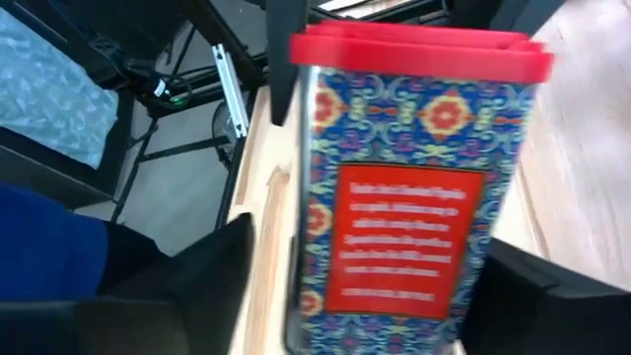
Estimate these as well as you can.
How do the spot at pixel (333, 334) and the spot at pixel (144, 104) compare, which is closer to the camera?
the spot at pixel (333, 334)

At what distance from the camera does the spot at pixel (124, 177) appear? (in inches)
about 86 inches

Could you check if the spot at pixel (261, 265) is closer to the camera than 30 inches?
yes

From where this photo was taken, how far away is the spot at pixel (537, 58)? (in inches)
about 2 inches

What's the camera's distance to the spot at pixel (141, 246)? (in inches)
about 32 inches

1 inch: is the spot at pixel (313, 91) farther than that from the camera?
yes

